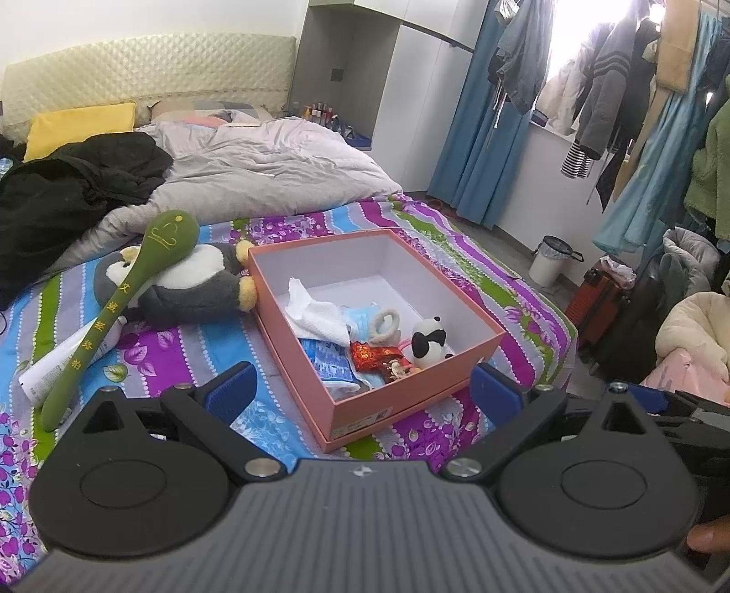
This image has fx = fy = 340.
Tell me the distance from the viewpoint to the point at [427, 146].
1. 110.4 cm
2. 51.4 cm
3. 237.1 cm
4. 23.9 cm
3. 237.1 cm
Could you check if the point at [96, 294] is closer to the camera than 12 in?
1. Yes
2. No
2. No
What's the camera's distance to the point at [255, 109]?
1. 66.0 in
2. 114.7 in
1. 66.0 in
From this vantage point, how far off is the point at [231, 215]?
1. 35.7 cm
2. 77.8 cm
2. 77.8 cm
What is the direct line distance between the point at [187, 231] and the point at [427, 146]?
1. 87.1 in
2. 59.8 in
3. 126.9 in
1. 87.1 in
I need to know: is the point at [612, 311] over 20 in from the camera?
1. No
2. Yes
2. Yes
